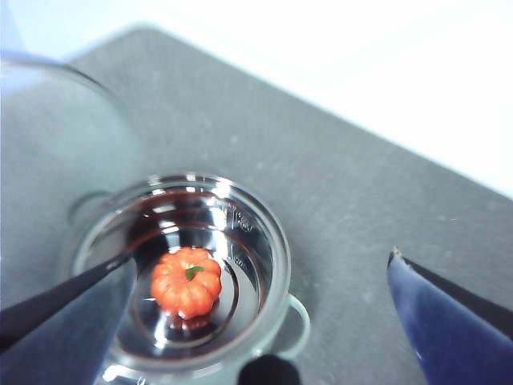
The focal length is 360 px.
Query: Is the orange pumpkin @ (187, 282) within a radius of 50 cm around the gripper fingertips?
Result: Yes
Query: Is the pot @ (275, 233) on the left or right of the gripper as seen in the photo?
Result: Right
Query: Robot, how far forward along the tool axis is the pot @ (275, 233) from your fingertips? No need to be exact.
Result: 0.26 m
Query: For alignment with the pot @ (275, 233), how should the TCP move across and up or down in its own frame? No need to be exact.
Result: Right: 0.02 m; down: 0.12 m
